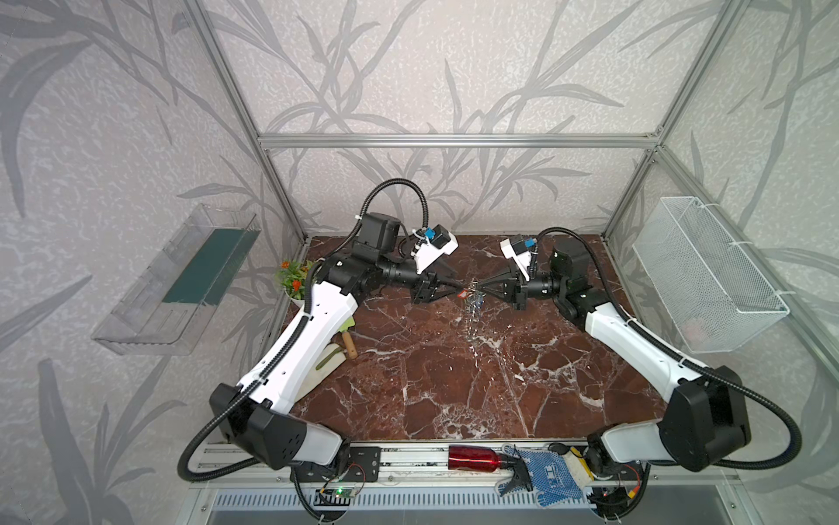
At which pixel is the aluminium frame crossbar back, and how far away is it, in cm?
(621, 141), 97.7 cm
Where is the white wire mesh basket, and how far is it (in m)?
(714, 305), 0.780 m
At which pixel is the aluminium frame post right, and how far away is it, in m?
(730, 11), 0.724 m
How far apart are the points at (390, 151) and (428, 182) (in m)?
0.17
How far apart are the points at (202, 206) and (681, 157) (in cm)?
127.2
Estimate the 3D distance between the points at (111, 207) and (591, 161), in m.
1.20
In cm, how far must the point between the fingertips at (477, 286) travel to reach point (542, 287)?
13.6
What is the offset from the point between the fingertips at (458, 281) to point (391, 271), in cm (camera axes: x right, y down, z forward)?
-12.7, -2.5, -7.9
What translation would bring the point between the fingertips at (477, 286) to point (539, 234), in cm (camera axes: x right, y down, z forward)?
12.6, -11.1, -3.4
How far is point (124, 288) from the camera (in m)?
0.58
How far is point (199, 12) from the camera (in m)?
0.72
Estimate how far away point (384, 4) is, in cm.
74.0
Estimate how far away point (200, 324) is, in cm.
61.9
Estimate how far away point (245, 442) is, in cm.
43.4
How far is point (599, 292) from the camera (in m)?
0.62
